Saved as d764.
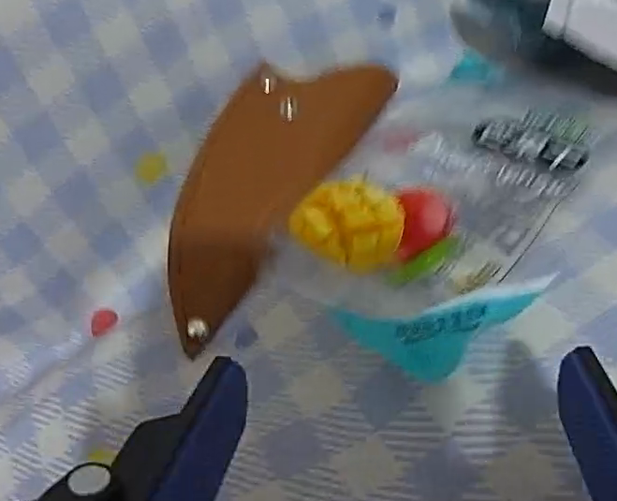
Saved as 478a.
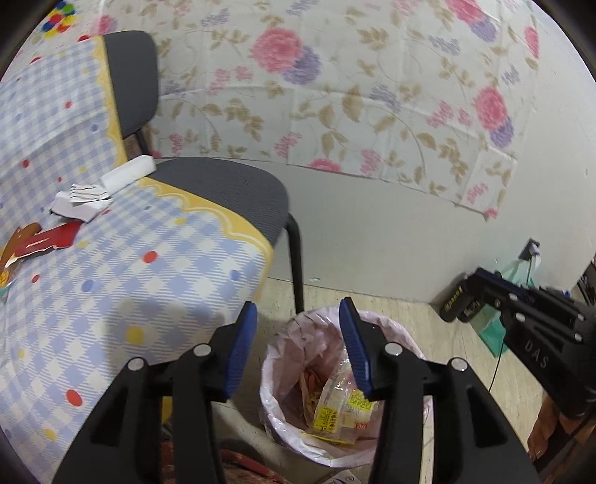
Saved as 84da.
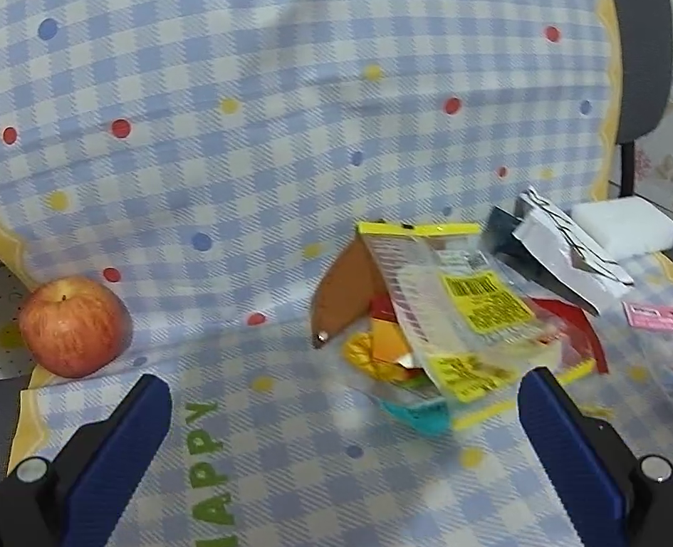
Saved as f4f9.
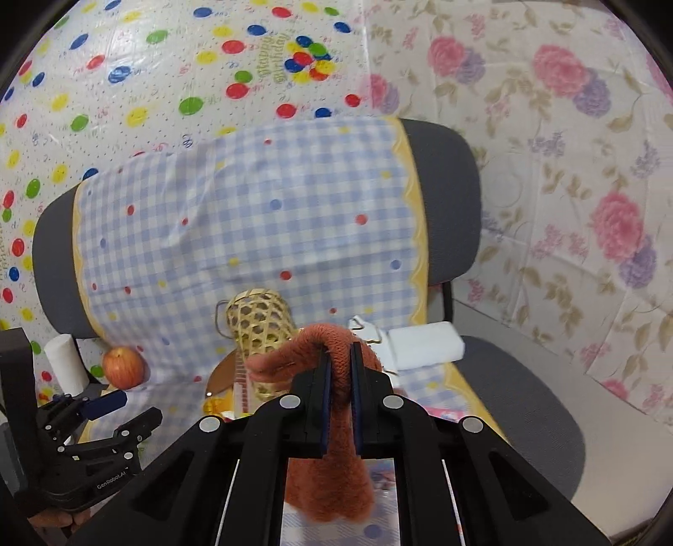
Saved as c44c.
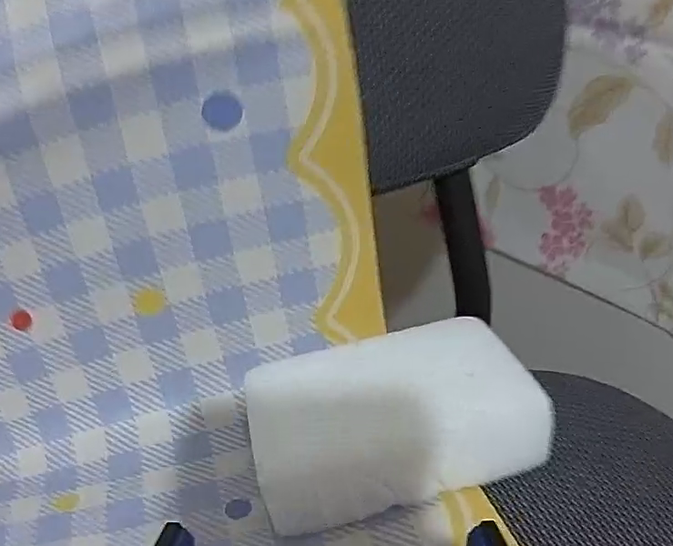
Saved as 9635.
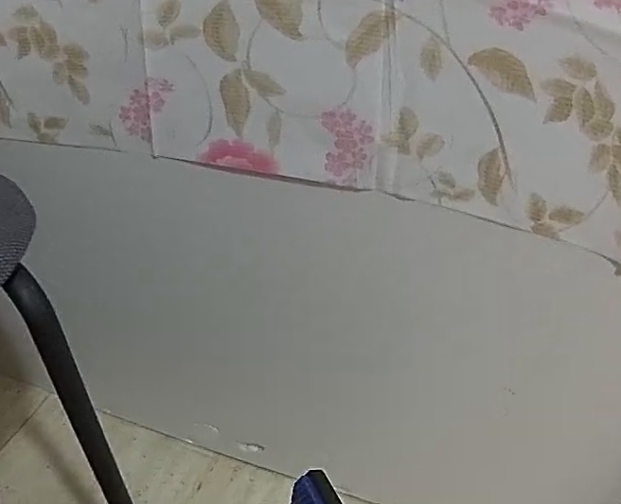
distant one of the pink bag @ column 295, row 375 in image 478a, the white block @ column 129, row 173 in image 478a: the pink bag
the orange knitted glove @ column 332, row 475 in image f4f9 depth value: 3.5 in
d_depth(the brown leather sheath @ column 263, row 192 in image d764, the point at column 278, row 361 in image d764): 1.5 in
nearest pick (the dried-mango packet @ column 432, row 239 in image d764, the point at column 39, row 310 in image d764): the dried-mango packet @ column 432, row 239 in image d764
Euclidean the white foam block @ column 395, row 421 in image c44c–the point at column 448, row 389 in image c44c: 0.9 in
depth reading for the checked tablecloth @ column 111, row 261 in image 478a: 6.7 in
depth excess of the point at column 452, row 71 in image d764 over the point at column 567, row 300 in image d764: 4.3 in
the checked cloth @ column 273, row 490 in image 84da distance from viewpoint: 8.1 in
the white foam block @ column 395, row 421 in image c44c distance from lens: 7.4 in
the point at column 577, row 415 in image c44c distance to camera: 8.1 in
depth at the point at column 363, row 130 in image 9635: 18.9 in
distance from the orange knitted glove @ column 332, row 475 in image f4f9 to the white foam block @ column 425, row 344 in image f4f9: 11.6 in
